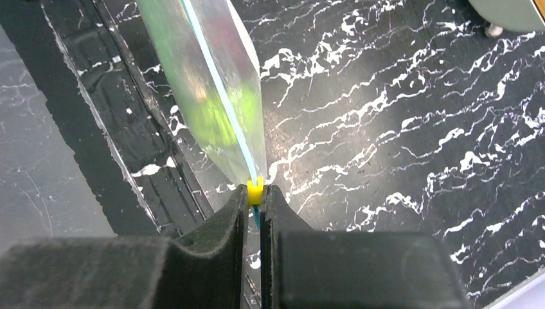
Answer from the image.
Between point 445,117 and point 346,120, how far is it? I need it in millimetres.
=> 175 millimetres.
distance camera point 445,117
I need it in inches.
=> 18.2 inches.
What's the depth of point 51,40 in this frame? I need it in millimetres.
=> 379 millimetres.
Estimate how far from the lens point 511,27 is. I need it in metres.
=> 0.417 metres.
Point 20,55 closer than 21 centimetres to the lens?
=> Nope.
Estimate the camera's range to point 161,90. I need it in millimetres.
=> 400 millimetres.
